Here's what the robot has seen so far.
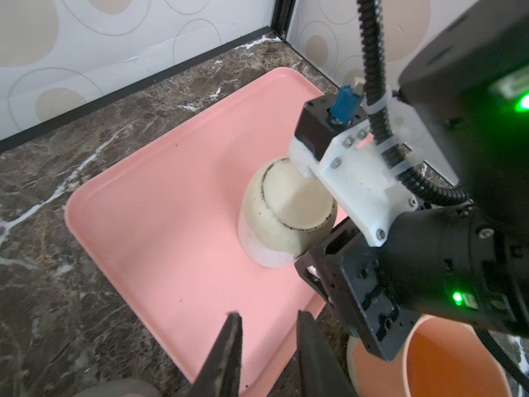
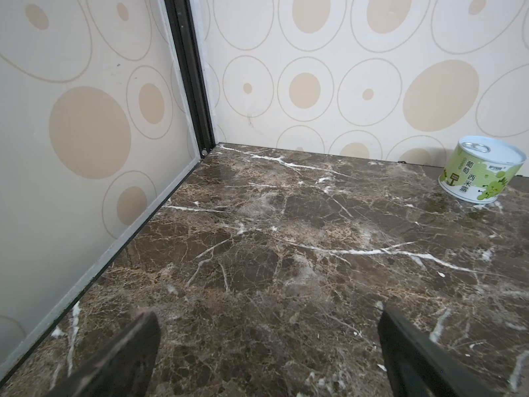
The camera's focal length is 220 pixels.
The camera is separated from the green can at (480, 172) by 11.4 inches.
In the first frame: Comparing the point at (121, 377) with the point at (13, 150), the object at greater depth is the point at (13, 150).
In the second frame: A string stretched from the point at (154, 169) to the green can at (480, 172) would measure 19.4 inches.
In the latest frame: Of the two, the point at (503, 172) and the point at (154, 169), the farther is the point at (154, 169).
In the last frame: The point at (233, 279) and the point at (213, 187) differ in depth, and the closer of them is the point at (233, 279).
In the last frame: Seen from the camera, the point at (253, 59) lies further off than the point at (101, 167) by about 4.0 inches.
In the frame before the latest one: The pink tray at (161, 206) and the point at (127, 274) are 2.9 inches apart.
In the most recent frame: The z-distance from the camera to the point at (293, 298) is 8.7 inches.
